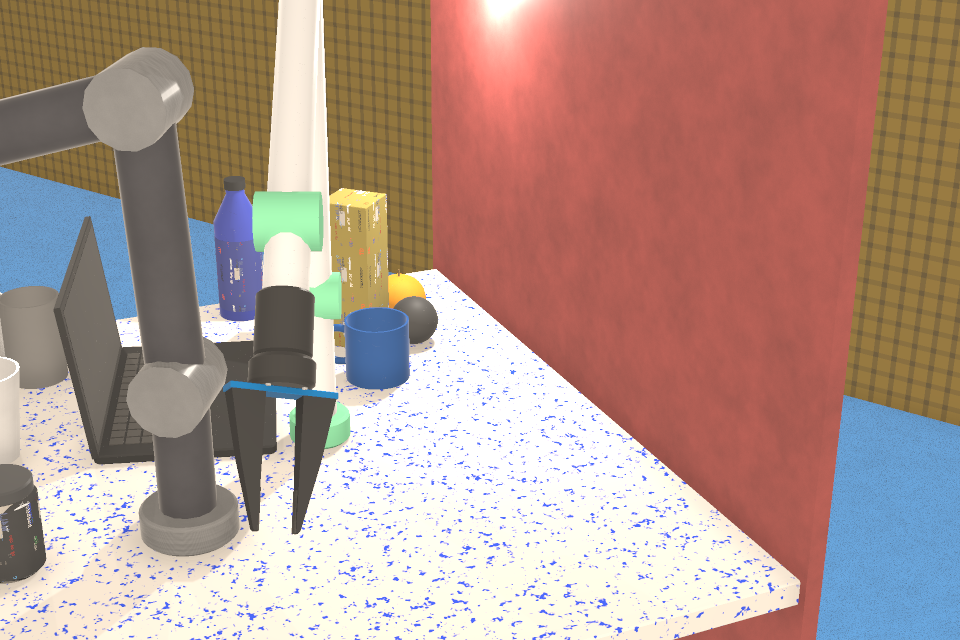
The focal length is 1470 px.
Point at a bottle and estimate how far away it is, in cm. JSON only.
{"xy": [236, 254], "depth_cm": 208.6}
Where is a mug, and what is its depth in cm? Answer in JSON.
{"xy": [33, 336], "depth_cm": 189.2}
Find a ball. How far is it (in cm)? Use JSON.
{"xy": [419, 318], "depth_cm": 201.7}
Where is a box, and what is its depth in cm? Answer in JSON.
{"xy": [359, 251], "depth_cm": 197.7}
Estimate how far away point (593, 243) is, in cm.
181.5
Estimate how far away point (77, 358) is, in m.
1.698
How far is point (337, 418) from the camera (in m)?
1.770
